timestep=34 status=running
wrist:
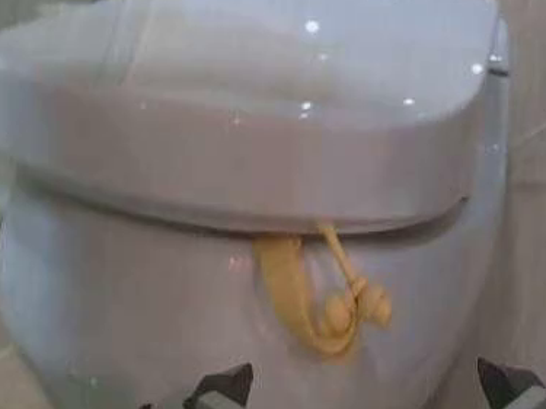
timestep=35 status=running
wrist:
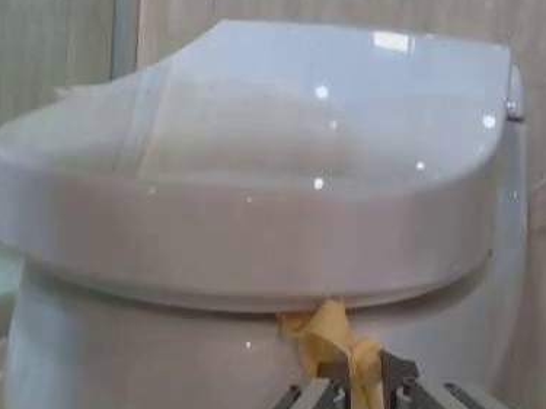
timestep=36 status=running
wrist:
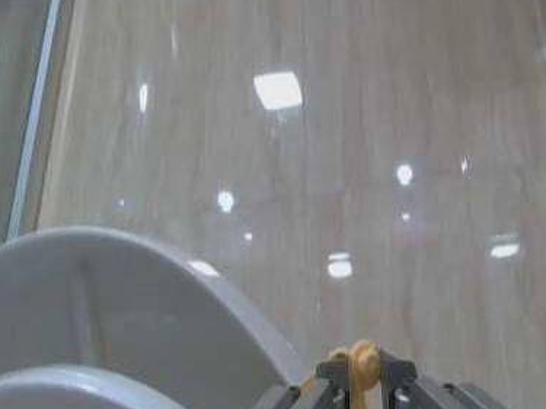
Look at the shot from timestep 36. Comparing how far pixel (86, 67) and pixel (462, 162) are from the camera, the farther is pixel (86, 67).
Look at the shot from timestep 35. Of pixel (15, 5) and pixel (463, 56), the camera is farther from pixel (15, 5).
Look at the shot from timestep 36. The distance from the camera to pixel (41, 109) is 111.4 centimetres.
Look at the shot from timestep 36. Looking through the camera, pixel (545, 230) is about 70.3 centimetres away.
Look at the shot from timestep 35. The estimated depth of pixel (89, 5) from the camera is 101.4 centimetres.
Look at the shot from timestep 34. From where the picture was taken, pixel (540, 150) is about 72.3 centimetres away.
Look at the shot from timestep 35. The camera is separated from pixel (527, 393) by 70.3 centimetres.
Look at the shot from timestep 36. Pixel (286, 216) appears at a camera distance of 88.6 centimetres.
